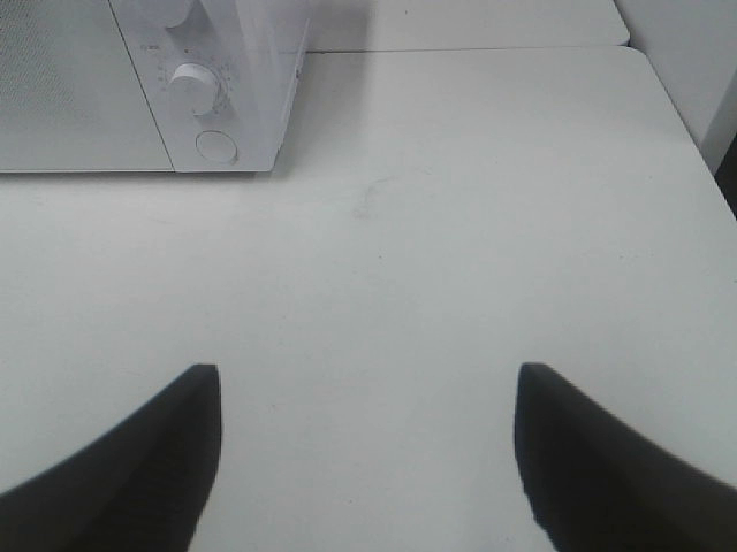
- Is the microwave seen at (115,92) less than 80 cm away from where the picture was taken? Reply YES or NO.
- YES
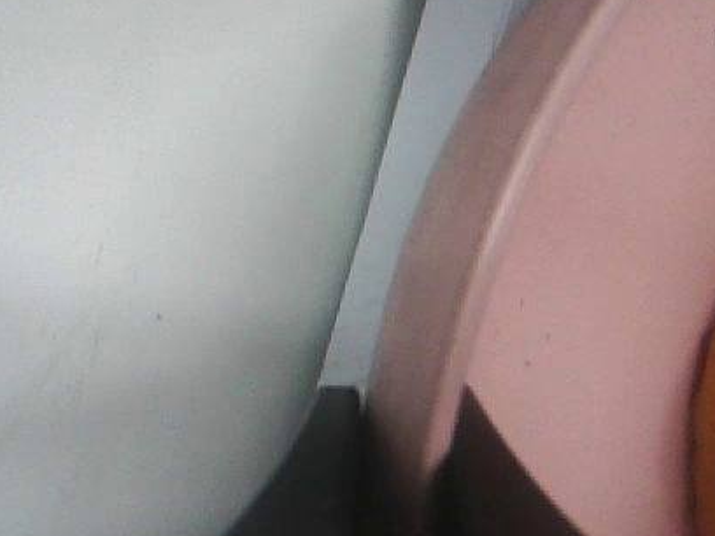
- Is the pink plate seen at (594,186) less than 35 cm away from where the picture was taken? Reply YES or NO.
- YES
